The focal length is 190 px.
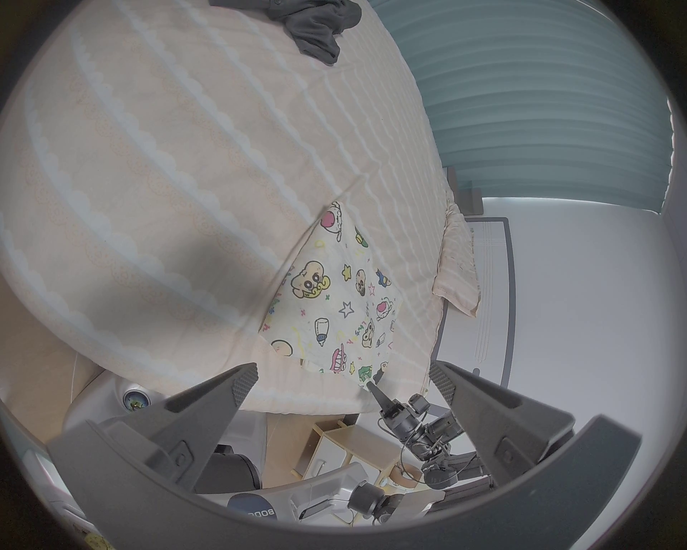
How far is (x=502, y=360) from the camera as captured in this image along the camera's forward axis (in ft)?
2.430

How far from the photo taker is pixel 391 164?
1.404 ft

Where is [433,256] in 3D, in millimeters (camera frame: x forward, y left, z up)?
(788, -411, 84)

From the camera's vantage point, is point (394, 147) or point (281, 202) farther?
point (394, 147)

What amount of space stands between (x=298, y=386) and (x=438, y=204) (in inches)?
39.21

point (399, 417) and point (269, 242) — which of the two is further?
point (399, 417)

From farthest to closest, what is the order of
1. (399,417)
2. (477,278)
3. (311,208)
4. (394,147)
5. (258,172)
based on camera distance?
1. (477,278)
2. (394,147)
3. (399,417)
4. (311,208)
5. (258,172)

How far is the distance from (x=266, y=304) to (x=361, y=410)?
0.395 meters

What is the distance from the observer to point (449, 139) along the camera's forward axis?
44.02 inches

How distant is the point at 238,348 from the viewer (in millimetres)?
174

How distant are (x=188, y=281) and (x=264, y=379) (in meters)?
0.144

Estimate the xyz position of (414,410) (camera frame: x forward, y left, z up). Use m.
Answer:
(0.305, -0.144, -0.270)

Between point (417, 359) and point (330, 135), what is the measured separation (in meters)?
0.821

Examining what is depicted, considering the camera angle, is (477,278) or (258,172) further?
(477,278)

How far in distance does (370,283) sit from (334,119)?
29.8cm

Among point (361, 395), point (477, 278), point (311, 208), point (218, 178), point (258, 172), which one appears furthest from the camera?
point (477, 278)

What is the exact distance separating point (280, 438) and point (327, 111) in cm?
116.6

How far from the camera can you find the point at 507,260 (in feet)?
3.334

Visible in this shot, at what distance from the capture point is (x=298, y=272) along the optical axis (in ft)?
0.701

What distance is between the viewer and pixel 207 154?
5.28 inches

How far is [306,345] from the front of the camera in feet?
0.683

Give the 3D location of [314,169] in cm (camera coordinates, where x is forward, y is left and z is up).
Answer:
(24.0, 4.0, 14.9)

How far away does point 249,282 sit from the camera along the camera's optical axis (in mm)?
183
